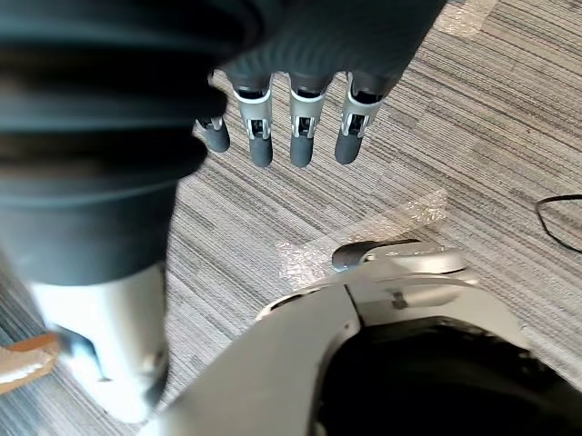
As far as I can tell, point (189, 271) is 643 millimetres from the camera.
Of point (161, 300) and point (229, 250), the one nearer the lens is point (161, 300).
Point (50, 163) and point (468, 163) differ in depth, and the closer of them is point (50, 163).
In the real scene, point (50, 163) and point (161, 300) are separated by 60 millimetres, point to point.
From the lens, point (452, 167) is about 520 millimetres away.
The depth of point (488, 250) is 509 millimetres.
Taking depth into account, point (229, 250) and point (189, 271) are 113 millimetres apart.
